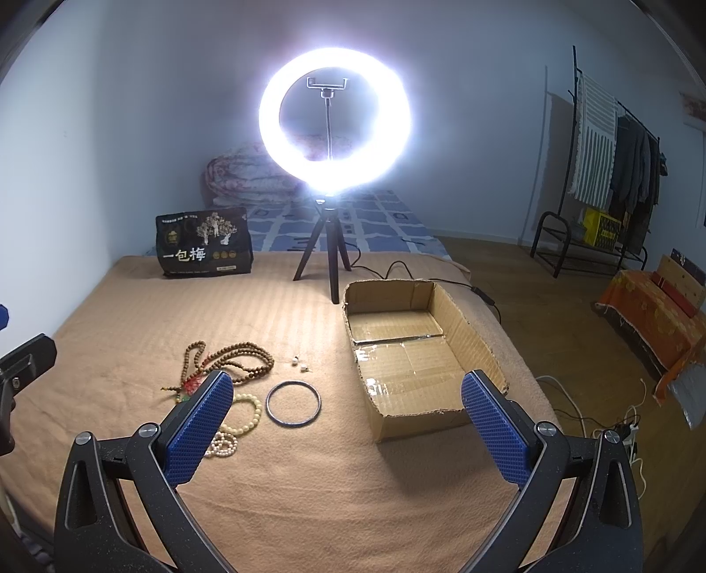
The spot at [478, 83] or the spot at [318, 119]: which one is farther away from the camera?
the spot at [478, 83]
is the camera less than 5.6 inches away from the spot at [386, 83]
nope
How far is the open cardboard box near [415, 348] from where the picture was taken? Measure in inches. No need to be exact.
16 inches
